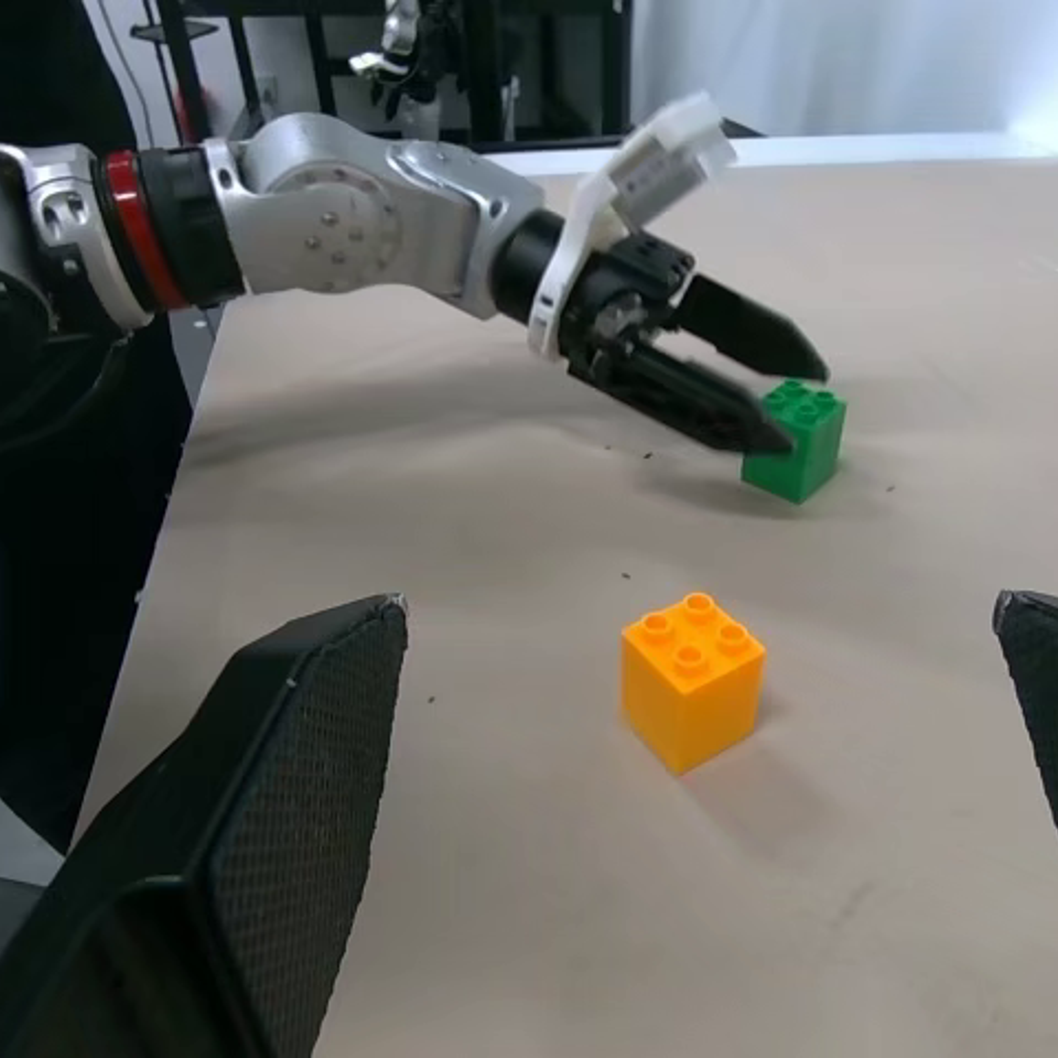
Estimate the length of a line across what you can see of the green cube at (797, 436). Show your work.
True size ≈ 5.1 cm
Endpoints: (779, 497), (813, 385)
Apparent size = √((813 - 779)² + (497 - 385)²) = 117 px
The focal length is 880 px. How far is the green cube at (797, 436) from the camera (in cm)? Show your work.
Distance from the camera = focal length · true size / apparent size = 880 · 5.1 / 117 = 38.4 cm
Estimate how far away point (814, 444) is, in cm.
36.0
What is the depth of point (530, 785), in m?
0.260
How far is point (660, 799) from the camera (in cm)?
25.9
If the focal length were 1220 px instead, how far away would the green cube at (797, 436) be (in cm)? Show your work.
Distance from the camera = focal length · true size / apparent size = 1220 · 5.1 / 117 = 53.2 cm
